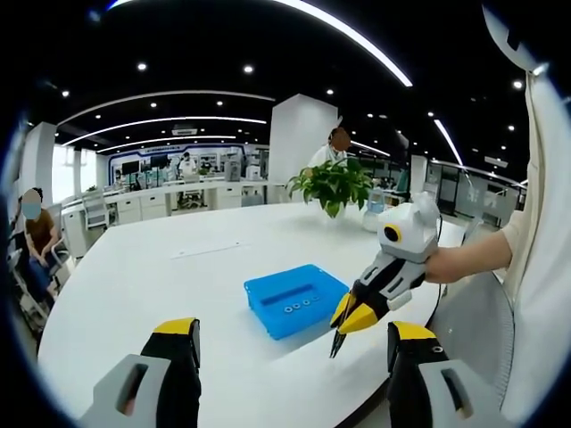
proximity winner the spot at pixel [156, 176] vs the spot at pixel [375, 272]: spot at pixel [375, 272]
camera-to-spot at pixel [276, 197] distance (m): 3.62
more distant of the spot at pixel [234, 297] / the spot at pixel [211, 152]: spot at pixel [211, 152]
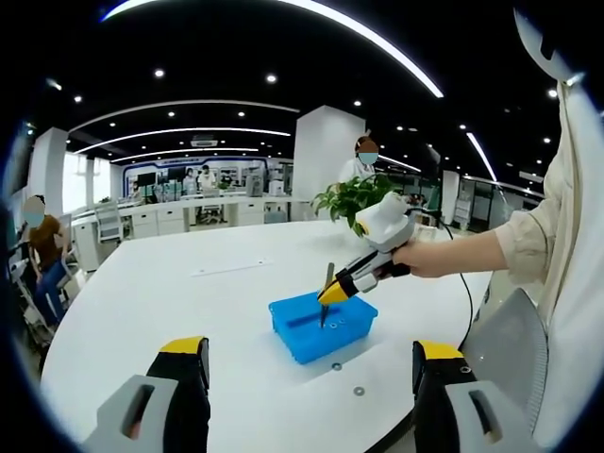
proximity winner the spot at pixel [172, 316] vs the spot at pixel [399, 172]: spot at pixel [172, 316]
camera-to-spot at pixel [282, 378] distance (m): 0.24
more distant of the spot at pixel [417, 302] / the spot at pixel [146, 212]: spot at pixel [146, 212]
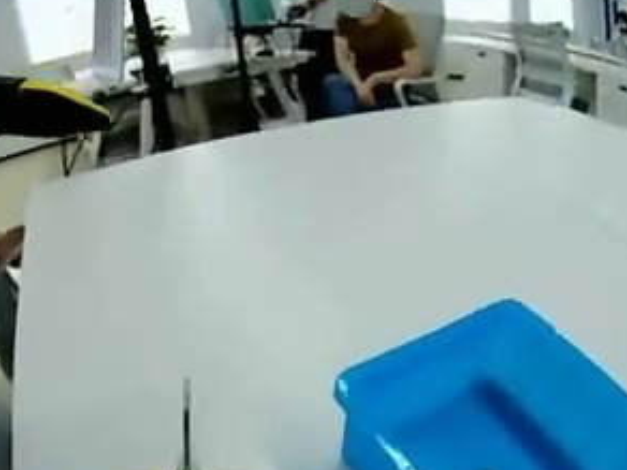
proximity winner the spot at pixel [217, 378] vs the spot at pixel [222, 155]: spot at pixel [217, 378]
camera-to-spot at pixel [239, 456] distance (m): 0.21
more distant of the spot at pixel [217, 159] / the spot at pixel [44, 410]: spot at pixel [217, 159]
